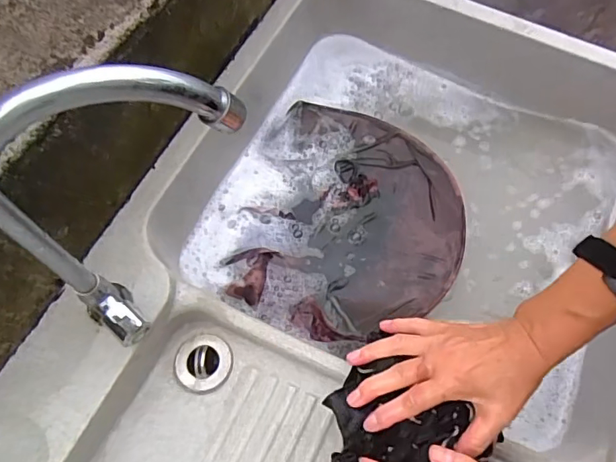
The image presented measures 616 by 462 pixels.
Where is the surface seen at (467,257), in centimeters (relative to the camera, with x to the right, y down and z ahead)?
(20.4, 3.3, 63.1)

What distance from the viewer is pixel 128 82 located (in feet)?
0.830

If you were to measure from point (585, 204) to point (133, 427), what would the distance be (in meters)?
0.618

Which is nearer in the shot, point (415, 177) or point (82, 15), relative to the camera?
point (82, 15)

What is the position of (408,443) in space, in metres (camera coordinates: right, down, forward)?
(0.078, 0.164, 0.384)

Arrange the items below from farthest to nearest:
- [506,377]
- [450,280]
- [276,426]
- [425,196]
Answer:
1. [425,196]
2. [450,280]
3. [276,426]
4. [506,377]

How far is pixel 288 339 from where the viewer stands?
1.703 feet

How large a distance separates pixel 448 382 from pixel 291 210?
0.343 metres

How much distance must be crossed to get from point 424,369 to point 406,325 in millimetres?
63

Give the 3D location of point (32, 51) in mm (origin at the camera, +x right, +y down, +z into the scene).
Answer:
(-231, -151, 435)

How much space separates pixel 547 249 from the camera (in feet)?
2.081

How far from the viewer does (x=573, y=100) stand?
27.43 inches

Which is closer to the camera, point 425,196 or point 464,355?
point 464,355

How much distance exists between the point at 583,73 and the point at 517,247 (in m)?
0.256

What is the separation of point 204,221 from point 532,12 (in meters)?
0.816

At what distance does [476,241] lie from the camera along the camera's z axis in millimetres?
641

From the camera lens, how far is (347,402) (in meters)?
0.422

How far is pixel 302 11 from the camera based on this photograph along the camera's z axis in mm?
758

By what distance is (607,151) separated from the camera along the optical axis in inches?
27.39

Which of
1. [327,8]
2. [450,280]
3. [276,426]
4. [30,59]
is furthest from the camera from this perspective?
[327,8]

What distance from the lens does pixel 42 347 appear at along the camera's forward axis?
0.481m

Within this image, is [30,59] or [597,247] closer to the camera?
[597,247]
